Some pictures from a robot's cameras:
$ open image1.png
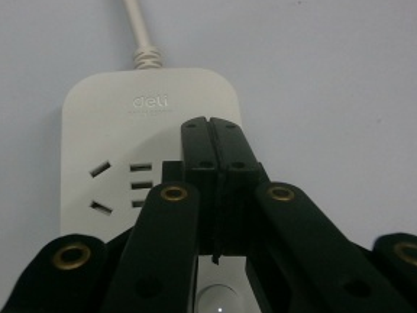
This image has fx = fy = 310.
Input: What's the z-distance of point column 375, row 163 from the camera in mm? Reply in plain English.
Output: Relative to the camera, point column 375, row 163 sits at a depth of 161 mm.
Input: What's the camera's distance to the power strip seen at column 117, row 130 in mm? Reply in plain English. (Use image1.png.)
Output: The power strip seen at column 117, row 130 is at a depth of 115 mm.
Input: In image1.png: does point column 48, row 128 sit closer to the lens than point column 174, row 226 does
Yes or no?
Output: no
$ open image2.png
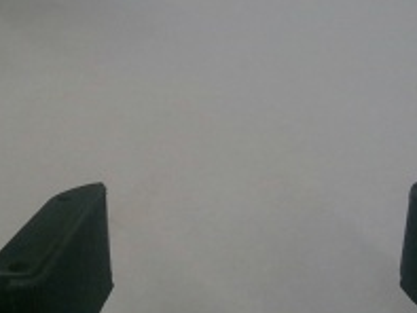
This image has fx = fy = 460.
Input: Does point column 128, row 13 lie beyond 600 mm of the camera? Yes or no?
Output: no
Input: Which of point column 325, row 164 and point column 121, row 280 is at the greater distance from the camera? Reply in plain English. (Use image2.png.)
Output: Between point column 325, row 164 and point column 121, row 280, the greater distance from the camera belongs to point column 325, row 164.
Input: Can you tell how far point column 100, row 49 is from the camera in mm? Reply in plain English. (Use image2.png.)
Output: Point column 100, row 49 appears at a camera distance of 283 mm.
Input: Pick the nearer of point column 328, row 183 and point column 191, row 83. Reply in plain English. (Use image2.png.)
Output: In the depth comparison of point column 328, row 183 and point column 191, row 83, the closer one is point column 328, row 183.
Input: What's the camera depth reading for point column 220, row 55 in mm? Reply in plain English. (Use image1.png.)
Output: From the lens, point column 220, row 55 is about 171 mm away.
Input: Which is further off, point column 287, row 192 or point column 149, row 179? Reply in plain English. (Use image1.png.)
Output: Of point column 287, row 192 and point column 149, row 179, the one sitting further away is point column 149, row 179.
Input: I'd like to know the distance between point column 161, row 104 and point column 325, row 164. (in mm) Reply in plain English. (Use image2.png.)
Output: Going straight from point column 161, row 104 to point column 325, row 164 covers 88 mm.
